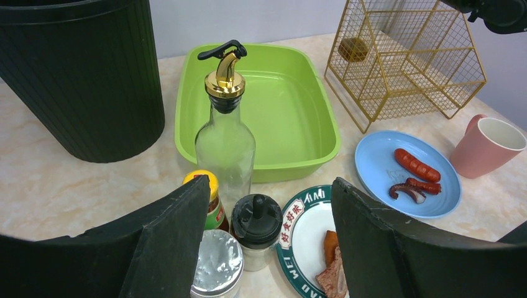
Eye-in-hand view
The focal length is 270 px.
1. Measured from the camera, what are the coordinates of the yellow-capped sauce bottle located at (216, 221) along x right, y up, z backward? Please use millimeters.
-53, -75, -277
